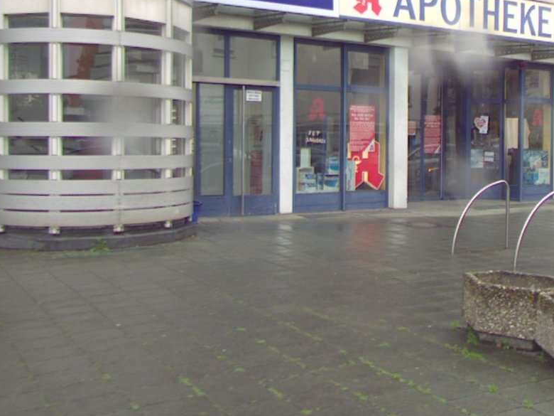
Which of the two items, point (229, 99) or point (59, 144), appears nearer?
point (59, 144)

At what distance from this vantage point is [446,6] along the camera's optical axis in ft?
44.6

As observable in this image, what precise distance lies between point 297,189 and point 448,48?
4.46 m

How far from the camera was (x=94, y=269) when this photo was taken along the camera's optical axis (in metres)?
8.35

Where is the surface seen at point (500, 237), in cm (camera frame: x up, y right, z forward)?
(-40, 322, 1009)

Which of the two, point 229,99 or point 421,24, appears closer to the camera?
point 229,99

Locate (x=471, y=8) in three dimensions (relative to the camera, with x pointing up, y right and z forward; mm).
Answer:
(3886, 3967, 13957)

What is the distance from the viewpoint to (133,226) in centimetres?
877

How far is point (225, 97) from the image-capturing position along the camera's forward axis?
11675mm

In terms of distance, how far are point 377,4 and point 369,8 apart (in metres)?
0.21

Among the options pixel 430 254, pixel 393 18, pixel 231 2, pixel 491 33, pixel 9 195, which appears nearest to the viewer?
pixel 430 254

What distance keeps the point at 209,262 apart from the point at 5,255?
2.26m

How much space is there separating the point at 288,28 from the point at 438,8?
11.2ft

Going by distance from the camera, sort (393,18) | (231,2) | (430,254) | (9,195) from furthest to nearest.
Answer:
(393,18), (231,2), (9,195), (430,254)

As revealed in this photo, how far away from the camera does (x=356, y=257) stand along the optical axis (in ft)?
26.4

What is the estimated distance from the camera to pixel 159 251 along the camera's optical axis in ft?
27.2

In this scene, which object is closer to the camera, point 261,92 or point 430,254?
point 430,254

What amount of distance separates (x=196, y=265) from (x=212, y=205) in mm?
4335

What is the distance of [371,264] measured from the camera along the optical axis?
766 cm

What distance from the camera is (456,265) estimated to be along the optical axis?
774 centimetres

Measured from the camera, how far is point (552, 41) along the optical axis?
15463 millimetres

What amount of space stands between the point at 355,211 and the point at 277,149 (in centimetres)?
177

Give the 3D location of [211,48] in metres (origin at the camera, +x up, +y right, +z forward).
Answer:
(2.88, -1.22, 13.13)
